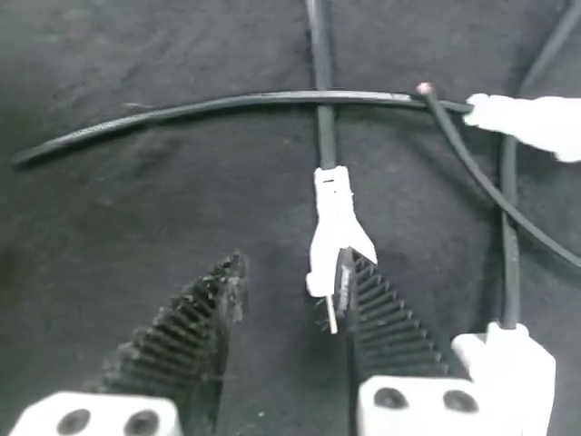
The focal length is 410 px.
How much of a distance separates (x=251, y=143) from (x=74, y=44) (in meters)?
0.054

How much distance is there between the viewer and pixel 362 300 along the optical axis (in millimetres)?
104

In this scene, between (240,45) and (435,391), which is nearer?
(435,391)

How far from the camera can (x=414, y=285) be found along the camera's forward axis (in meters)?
0.137

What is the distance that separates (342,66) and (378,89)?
0.012 metres

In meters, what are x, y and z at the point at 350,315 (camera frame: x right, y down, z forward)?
(0.016, 0.025, 0.100)

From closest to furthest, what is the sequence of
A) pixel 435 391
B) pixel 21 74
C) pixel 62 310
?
pixel 435 391 < pixel 21 74 < pixel 62 310

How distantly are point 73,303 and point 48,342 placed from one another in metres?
0.018

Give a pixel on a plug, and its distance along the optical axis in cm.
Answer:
[335, 228], 12.6 cm

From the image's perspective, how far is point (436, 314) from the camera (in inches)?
5.52

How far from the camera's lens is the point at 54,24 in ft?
0.358

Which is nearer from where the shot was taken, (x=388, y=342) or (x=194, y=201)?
(x=388, y=342)

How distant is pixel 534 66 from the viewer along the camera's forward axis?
11.8cm

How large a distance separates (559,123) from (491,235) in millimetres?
38

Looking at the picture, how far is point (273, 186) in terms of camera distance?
0.124 m

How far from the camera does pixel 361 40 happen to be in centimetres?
11.4

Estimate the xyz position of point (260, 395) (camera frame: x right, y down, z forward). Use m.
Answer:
(-0.009, 0.065, 0.147)

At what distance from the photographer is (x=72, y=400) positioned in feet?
0.240
